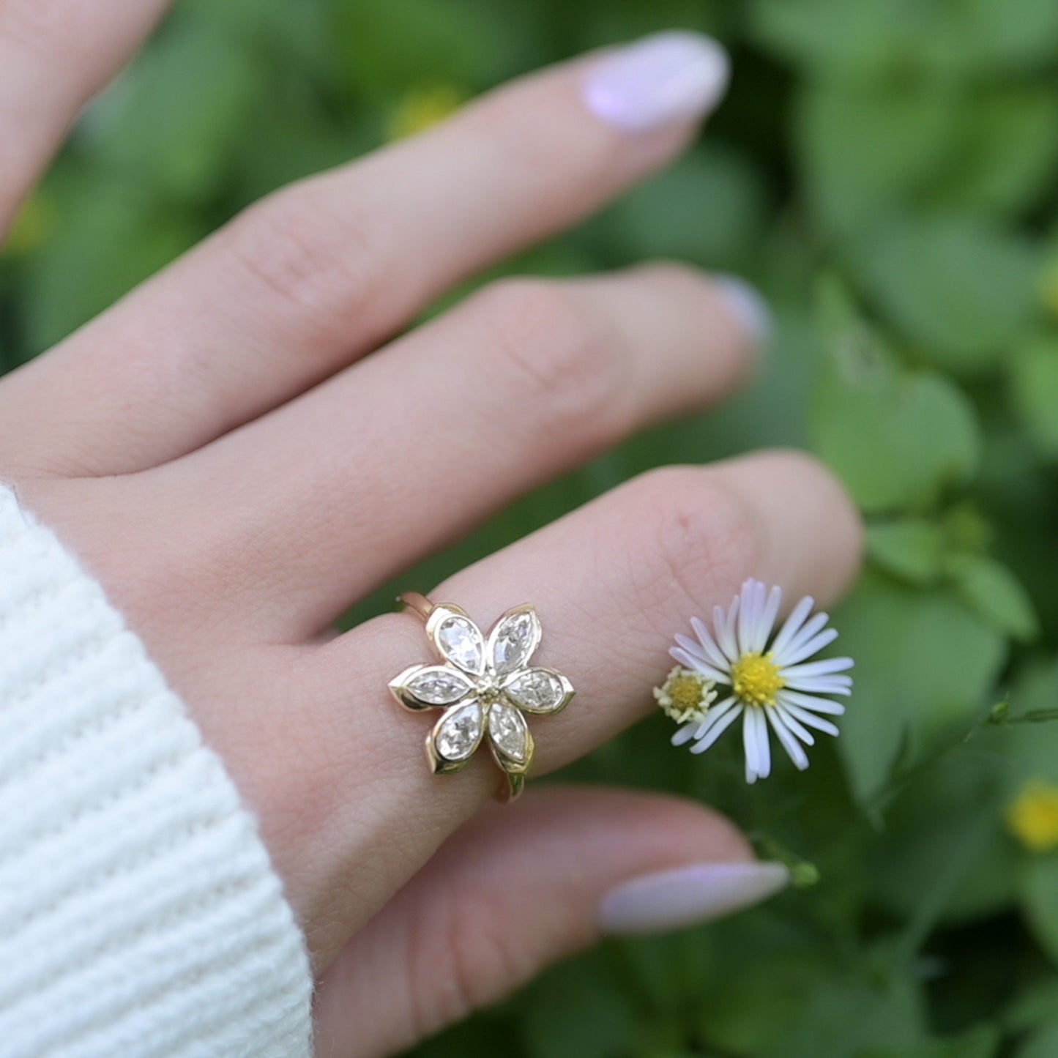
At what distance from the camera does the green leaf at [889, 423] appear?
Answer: It's 21.4 centimetres away.
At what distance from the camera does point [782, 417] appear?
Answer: It's 25.7 centimetres away.
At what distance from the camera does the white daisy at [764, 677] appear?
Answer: It's 17.4 centimetres away.
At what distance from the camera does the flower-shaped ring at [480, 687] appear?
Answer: It's 17.7 centimetres away.
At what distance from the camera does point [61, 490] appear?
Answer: It's 18.5 centimetres away.
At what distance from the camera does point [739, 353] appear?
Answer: It's 23.5 centimetres away.
